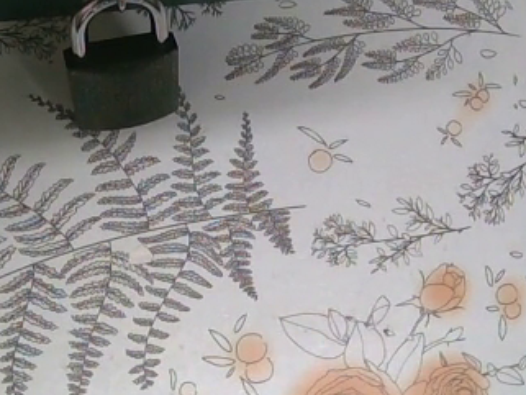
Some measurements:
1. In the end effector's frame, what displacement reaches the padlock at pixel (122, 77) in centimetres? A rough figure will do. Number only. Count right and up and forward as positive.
[-3, 1, 10]
